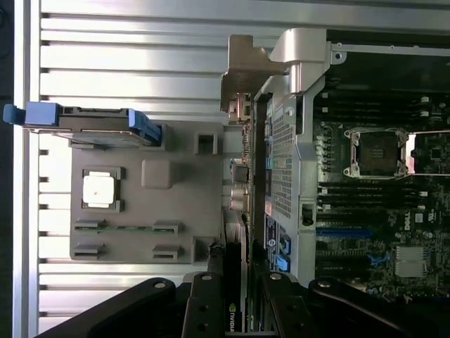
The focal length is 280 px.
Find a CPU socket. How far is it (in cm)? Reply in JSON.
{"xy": [377, 148], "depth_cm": 40.2}
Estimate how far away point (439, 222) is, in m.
0.411
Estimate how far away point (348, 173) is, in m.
0.402
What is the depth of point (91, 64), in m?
0.406
